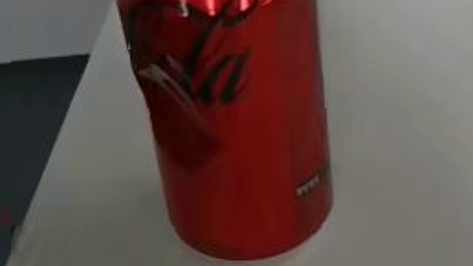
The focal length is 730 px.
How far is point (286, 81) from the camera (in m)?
0.229
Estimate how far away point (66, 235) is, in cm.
28.7
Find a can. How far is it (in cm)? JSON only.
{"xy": [219, 24], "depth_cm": 20.9}
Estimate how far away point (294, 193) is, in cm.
25.7
